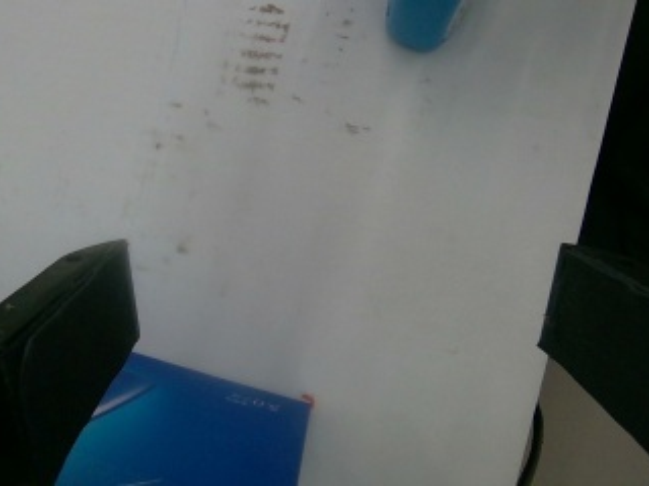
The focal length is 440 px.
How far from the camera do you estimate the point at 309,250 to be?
30.2cm

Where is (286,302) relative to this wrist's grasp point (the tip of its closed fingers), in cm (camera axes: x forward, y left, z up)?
(18.7, 2.8, -3.3)

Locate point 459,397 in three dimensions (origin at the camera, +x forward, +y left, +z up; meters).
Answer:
(0.299, -0.089, -0.103)

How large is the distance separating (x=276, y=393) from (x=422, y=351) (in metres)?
0.103

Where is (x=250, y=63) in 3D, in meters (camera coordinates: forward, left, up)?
(0.307, 0.052, 0.127)

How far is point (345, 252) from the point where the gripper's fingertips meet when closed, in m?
0.188

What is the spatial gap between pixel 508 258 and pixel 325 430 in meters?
0.168

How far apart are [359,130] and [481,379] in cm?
18.6

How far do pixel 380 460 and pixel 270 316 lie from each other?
0.121m

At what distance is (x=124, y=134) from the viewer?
1.006 feet

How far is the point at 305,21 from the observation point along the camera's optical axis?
30.8 cm

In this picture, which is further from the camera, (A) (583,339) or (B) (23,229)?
(B) (23,229)

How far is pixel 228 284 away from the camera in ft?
0.990

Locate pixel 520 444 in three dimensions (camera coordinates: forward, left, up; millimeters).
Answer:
(298, -129, -133)

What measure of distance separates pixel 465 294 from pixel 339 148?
13.0 cm

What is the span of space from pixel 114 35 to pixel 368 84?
0.187 m

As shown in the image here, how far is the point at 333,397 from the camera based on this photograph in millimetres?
299

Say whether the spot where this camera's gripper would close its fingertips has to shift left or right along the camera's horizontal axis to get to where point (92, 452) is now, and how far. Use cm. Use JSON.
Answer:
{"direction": "left", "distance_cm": 9.4}

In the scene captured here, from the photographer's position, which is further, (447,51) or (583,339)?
(447,51)

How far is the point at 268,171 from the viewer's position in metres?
0.304

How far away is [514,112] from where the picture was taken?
304 millimetres

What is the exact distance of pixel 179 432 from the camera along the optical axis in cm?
20.4

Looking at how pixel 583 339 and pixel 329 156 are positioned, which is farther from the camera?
pixel 329 156

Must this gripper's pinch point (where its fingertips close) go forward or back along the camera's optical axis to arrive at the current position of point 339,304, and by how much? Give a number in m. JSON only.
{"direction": "forward", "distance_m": 0.187}

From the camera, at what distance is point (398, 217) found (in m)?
0.302
